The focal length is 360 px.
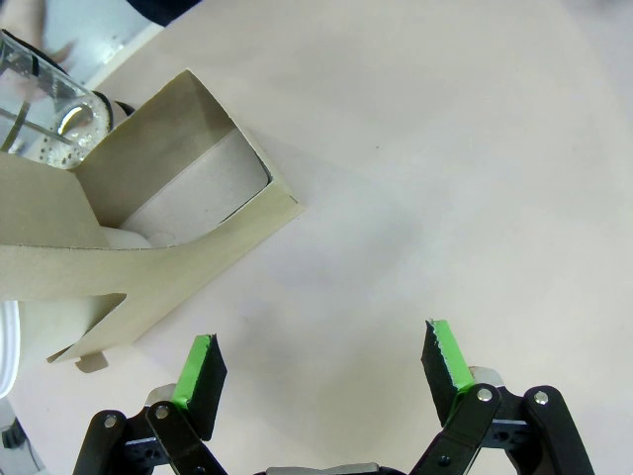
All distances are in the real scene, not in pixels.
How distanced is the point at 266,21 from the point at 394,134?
15.2 cm

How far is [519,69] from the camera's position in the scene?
9.23 inches

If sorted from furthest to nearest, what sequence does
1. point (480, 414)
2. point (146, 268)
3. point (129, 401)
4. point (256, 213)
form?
1. point (129, 401)
2. point (256, 213)
3. point (146, 268)
4. point (480, 414)

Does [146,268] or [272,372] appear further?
[272,372]

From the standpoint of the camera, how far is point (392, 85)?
24.7cm

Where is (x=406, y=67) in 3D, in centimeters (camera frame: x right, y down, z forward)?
(6.9, -13.4, 24.7)

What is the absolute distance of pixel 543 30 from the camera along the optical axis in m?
0.233

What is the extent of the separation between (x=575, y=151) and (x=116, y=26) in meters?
1.881

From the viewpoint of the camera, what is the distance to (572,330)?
21.3 centimetres

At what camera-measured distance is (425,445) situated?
0.222 metres

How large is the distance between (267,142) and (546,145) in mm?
213

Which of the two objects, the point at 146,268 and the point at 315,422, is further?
the point at 315,422

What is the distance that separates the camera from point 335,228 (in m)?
0.244

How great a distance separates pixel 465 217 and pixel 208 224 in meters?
0.185

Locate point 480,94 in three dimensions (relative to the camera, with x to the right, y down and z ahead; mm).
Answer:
(125, -113, 238)

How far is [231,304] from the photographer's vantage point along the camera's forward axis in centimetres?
25.0

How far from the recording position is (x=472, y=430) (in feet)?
0.251

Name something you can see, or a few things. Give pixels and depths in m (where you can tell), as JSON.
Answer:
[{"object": "carrier", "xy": [173, 212], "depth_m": 0.262}, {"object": "glass pitcher", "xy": [40, 89]}]
